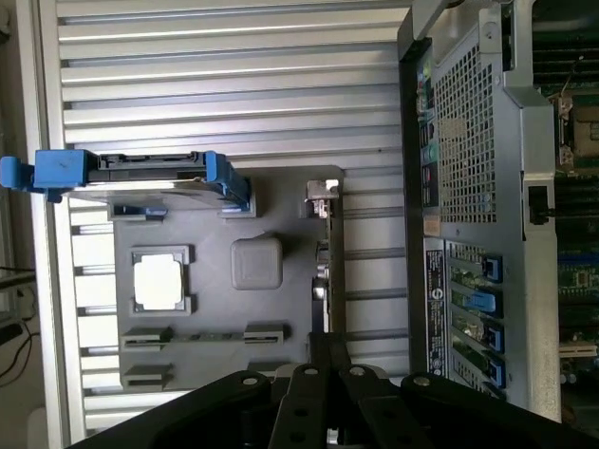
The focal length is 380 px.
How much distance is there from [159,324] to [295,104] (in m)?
0.246

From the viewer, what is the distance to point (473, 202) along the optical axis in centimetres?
24.4

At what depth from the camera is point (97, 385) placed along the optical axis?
0.360 m

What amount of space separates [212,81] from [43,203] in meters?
0.201

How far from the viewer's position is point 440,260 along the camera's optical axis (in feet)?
1.123

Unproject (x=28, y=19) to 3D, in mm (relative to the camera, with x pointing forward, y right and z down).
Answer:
(350, -255, -193)

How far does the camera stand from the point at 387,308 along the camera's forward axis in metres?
0.360

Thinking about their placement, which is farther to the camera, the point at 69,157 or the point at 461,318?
the point at 461,318

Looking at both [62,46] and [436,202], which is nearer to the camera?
[436,202]

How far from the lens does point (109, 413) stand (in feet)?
1.183

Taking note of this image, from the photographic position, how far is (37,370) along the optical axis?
1317mm

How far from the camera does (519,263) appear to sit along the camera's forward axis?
0.194 m

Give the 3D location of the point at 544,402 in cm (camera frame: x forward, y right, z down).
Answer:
(18.8, 12.5, 9.1)

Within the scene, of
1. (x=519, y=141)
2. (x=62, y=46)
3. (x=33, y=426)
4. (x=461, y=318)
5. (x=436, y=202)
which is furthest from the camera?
(x=33, y=426)

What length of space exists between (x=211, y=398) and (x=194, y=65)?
34.4 cm

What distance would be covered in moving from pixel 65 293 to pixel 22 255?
4.056 feet

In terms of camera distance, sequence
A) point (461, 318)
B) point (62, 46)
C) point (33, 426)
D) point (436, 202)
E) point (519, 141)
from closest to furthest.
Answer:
point (519, 141)
point (436, 202)
point (461, 318)
point (62, 46)
point (33, 426)

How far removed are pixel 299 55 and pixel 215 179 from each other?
222mm

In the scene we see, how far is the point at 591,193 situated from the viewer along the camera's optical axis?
336mm

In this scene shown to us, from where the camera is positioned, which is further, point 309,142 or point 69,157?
point 309,142

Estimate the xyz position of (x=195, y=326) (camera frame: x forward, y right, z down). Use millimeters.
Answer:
(351, -99, 96)

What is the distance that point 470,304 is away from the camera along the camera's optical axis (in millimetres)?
234

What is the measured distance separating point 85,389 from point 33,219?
174mm
